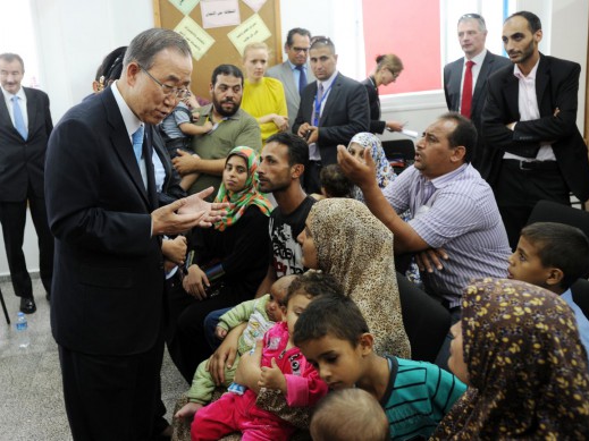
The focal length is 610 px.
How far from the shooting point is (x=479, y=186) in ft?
8.00

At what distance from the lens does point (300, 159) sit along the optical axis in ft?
9.51

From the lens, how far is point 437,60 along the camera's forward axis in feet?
19.3

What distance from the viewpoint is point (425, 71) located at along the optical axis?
5889mm

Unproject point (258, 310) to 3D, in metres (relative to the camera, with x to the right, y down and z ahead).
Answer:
(-0.15, 0.36, 2.47)

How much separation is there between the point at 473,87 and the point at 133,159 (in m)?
3.49

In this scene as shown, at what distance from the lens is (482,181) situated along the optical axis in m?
2.50

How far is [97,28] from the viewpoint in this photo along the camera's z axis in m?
5.02

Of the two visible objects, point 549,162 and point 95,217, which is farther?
point 549,162

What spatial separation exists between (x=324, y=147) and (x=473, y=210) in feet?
6.87

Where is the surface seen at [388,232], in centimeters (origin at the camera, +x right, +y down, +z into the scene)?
(32, 4, 205)

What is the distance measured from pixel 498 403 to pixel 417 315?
2.50ft

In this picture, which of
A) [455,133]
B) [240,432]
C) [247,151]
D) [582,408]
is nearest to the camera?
[582,408]

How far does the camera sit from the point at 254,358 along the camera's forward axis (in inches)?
81.1

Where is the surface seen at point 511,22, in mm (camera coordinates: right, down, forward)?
(1256, -1151, 3549)

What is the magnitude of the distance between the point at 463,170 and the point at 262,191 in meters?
0.94

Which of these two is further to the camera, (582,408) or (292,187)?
(292,187)

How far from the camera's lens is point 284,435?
76.0 inches

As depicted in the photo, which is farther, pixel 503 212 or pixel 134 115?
pixel 503 212

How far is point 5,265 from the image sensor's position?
526cm

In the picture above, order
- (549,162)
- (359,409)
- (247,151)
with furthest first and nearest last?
1. (549,162)
2. (247,151)
3. (359,409)

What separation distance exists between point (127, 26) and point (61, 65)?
64 centimetres

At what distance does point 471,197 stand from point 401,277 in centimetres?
44
